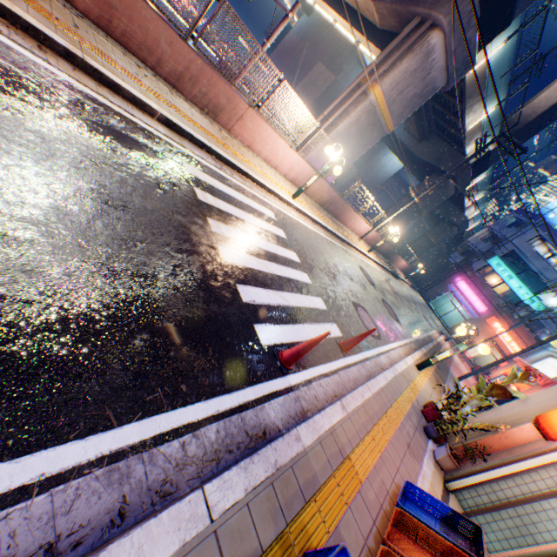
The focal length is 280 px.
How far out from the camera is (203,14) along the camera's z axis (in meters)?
6.19

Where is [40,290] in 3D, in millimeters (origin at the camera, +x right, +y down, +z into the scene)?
(-1873, 92, 2191)

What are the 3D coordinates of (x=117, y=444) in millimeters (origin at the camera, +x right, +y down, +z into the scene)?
(-1146, 1177, 1977)

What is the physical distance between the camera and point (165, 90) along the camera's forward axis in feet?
22.0

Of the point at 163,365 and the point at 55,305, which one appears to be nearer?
the point at 55,305

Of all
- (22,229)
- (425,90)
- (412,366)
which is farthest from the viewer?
(425,90)

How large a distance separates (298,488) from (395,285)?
2104cm

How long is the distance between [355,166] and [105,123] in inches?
1217

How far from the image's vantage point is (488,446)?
5.59 m

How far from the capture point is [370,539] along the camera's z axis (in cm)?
301

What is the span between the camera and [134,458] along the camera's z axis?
200 cm

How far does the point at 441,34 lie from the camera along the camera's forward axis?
11047 millimetres

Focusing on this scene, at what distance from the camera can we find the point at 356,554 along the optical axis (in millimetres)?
2742

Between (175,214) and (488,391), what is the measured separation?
25.3 feet

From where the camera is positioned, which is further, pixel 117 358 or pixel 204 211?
pixel 204 211

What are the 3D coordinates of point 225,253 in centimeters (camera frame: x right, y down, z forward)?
(-89, -42, 473)

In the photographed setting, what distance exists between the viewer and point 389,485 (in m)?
3.93

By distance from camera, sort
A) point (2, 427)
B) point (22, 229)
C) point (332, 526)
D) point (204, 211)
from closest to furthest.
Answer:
point (2, 427) → point (22, 229) → point (332, 526) → point (204, 211)

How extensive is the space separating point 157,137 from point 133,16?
9.15 ft

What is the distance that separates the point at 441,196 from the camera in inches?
947

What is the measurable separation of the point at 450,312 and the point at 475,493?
131 ft

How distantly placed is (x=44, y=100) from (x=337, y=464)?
5.81 m

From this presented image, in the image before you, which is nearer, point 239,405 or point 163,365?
point 163,365
